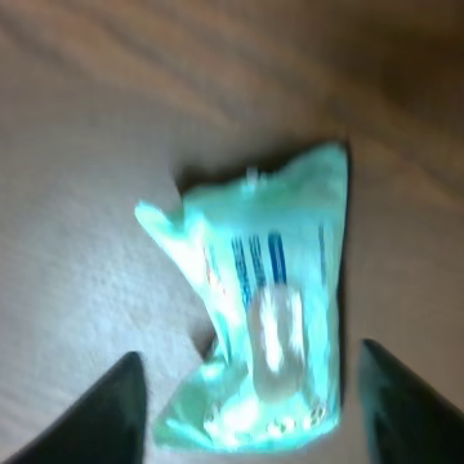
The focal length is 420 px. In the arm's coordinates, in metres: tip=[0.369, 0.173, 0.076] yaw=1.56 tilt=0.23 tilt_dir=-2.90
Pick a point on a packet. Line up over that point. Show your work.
Packet: at (258, 297)
Spot straight below the gripper: (249, 305)
Offset right in the image ≈ 0.003 m
Offset up in the image ≈ 0.003 m
Image right, in the arm's axes = (cos(yaw), sin(yaw)) = (cos(1.56), sin(1.56)) = (0.011, 1.000)
Image up, in the arm's axes = (-sin(yaw), cos(yaw)) = (-1.000, 0.011)
Move = offset right · image right + offset up · image up = 0.003 · (0.011, 1.000) + 0.003 · (-1.000, 0.011) = (-0.003, 0.003) m
New position = tip + move = (0.369, 0.173) + (-0.003, 0.003) = (0.366, 0.176) m
Length of the move = √((-0.003)² + 0.003²) = 0.004 m
Already lined up (within 0.02 m)? 0.004 < 0.02, so yes
